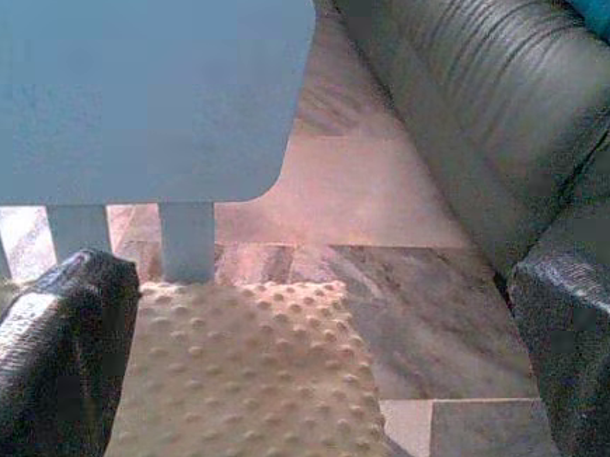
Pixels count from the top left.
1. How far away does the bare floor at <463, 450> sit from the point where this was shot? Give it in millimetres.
853 mm
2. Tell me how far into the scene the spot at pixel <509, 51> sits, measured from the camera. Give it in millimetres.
825 mm
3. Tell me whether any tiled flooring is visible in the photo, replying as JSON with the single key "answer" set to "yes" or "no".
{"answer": "yes"}
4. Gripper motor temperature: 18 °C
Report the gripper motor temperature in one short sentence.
The gripper motor temperature is 18 °C.
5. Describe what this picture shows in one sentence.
A pale blue plastic-looking piece with slats and a cream bumpy fabric are on a marble-patterned tile floor beside dark leather-like upholstered furniture, with the gripper's black-wrapped fingers at both sides.
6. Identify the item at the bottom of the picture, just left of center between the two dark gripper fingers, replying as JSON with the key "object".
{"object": "cream fabric with raised dots"}
